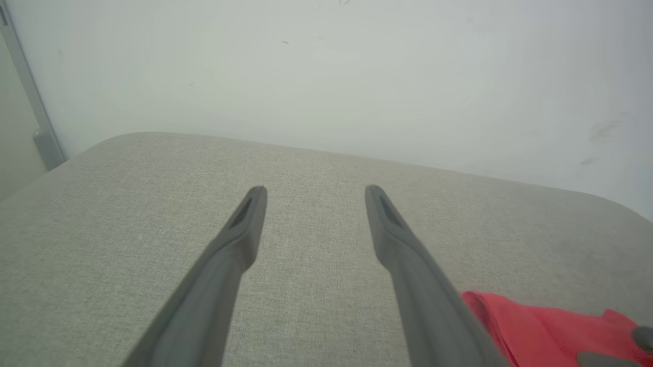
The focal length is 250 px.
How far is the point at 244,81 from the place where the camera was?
578mm

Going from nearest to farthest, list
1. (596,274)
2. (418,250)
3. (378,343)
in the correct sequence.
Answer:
(418,250), (378,343), (596,274)

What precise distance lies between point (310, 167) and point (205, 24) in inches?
15.46

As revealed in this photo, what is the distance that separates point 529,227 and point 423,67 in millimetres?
382

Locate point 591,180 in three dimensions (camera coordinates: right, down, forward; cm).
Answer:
(78.0, 2.2, 70.3)

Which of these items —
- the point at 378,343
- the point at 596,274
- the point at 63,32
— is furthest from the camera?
the point at 63,32

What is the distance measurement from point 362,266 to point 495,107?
1.865ft

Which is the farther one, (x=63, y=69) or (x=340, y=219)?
(x=63, y=69)

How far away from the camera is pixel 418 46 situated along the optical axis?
1.748 feet

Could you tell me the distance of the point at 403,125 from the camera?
24.76 inches

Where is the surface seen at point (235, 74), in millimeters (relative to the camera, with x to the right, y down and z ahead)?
(-208, -229, 570)

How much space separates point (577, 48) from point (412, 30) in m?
0.380

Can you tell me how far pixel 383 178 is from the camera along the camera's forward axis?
41.8 centimetres

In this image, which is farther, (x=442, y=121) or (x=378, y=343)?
(x=442, y=121)

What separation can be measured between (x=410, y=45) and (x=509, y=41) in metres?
0.215

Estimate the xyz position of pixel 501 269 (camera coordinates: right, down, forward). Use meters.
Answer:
(0.201, 0.111, 0.281)

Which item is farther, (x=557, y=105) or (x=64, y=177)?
(x=557, y=105)

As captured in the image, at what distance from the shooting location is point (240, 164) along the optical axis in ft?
1.290

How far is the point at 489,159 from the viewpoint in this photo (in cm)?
67.7

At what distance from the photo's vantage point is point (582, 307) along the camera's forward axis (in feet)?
0.836

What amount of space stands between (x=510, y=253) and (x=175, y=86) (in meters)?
0.725

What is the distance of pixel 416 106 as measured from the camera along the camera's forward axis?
0.603 m

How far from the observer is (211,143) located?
450 millimetres
